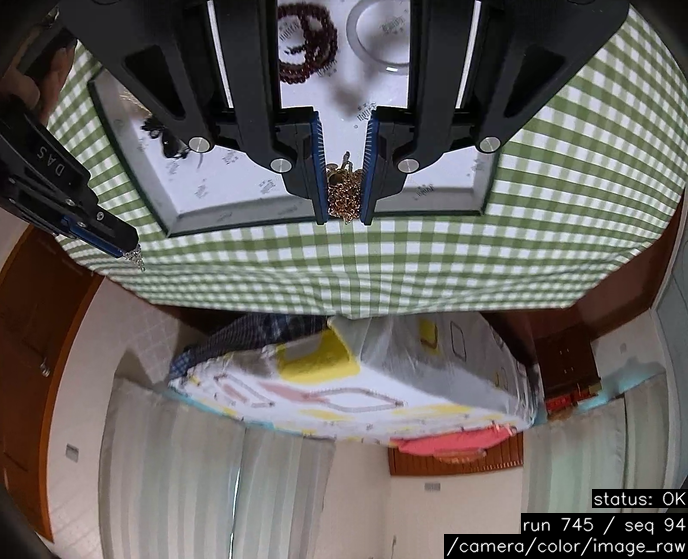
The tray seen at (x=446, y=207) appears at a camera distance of twenty-one centimetres.
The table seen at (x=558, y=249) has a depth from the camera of twenty-six centimetres.
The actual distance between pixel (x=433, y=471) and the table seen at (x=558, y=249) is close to two hundred fifty-four centimetres.
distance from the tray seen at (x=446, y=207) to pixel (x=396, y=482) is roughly two hundred ninety-four centimetres
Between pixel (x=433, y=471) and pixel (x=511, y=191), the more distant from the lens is pixel (x=433, y=471).
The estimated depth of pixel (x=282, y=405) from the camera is eighty-seven centimetres.
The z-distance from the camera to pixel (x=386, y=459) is two hundred thirty centimetres.
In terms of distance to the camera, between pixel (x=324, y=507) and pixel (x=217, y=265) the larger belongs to pixel (x=324, y=507).
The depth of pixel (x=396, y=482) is two hundred fourteen centimetres.
